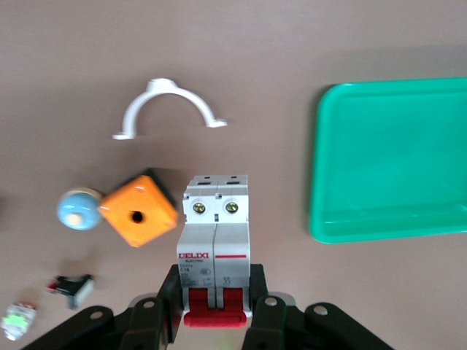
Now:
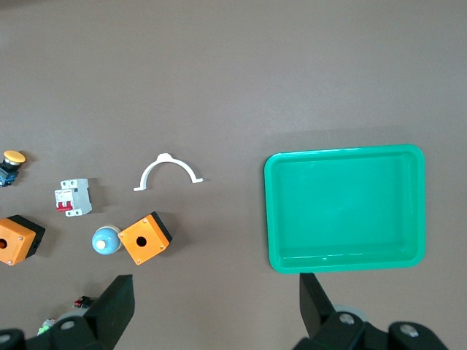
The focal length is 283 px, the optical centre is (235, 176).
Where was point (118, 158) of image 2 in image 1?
[82, 85]
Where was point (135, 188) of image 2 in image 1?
[116, 135]
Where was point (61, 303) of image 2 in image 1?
[28, 285]
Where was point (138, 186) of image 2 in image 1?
[120, 131]
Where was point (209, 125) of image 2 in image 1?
[234, 29]
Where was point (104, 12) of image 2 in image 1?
out of view
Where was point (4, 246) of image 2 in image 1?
out of view
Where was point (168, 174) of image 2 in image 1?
[169, 111]
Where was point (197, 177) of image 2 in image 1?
[214, 118]
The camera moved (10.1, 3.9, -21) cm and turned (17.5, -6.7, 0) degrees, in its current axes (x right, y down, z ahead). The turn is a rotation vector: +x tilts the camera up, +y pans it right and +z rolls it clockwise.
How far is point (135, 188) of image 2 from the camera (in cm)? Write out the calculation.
In image 1: (116, 135)
Lens distortion: small
Corrected for the turn = (116, 135) rotated by (-17.5, 6.7, 0) degrees = (153, 222)
Disparity in y = 222 - 188 = 34 px
Pixels from centre = 222 - 176 = 46 px
Depth = (focal length * move down - pixels from centre * move ahead) / disparity = (283 * 3.9 - 46 * (-21)) / 34 = (1103.7 - (-966)) / 34 = 2069.7 / 34 = 60.9 cm
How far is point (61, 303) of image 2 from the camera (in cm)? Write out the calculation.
In image 1: (28, 285)
Lens distortion: small
Corrected for the turn = (28, 285) rotated by (-17.5, 6.7, 0) degrees = (44, 386)
Disparity in y = 386 - 303 = 83 px
Pixels from centre = 386 - 176 = 210 px
Depth = (focal length * move down - pixels from centre * move ahead) / disparity = (283 * 3.9 - 210 * (-21)) / 83 = (1103.7 - (-4410)) / 83 = 5513.7 / 83 = 66.4 cm
